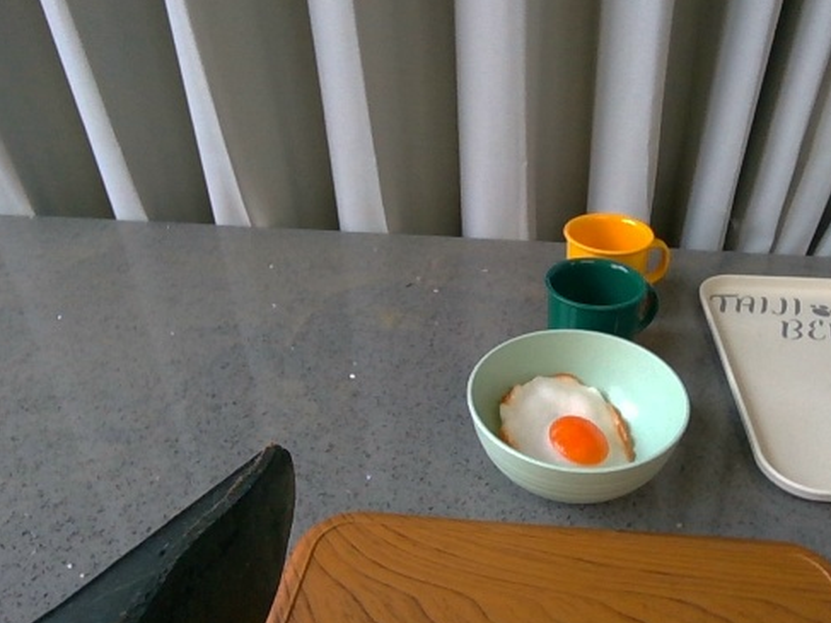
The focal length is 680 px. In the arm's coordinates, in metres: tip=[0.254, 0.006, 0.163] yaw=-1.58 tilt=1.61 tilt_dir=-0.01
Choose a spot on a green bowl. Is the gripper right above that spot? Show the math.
Green bowl: pixel (640, 384)
Spot straight below the gripper: below the picture
Error right in the picture ≈ 0.085 m
Error up in the picture ≈ 0.287 m
Picture right, in the arm's axes = (cos(yaw), sin(yaw)) = (cos(-1.58), sin(-1.58)) = (-0.009, -1.000)
Picture up, in the arm's axes = (-sin(yaw), cos(yaw)) = (1.000, -0.009)
Move = error right × picture right + error up × picture up = 0.085 × (-0.009, -1.000) + 0.287 × (1.000, -0.009) = (0.286, -0.088) m
Goal = tip + move = (0.254, 0.006) + (0.286, -0.088) = (0.540, -0.082) m
Length of the move = √(0.286² + (-0.088)²) = 0.299 m
Lined up (within 0.02 m)? 0.299 ≥ 0.02, so no
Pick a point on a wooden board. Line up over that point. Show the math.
Wooden board: pixel (408, 620)
Spot straight below the gripper: below the picture
Error right in the picture ≈ -0.046 m
Error up in the picture ≈ 0.141 m
Picture right, in the arm's axes = (cos(yaw), sin(yaw)) = (cos(-1.58), sin(-1.58)) = (-0.009, -1.000)
Picture up, in the arm's axes = (-sin(yaw), cos(yaw)) = (1.000, -0.009)
Move = error right × picture right + error up × picture up = -0.046 × (-0.009, -1.000) + 0.141 × (1.000, -0.009) = (0.141, 0.045) m
Goal = tip + move = (0.254, 0.006) + (0.141, 0.045) = (0.395, 0.051) m
Length of the move = √(0.141² + 0.045²) = 0.148 m
Lined up to begin with (within 0.02 m)? 0.148 ≥ 0.02, so no
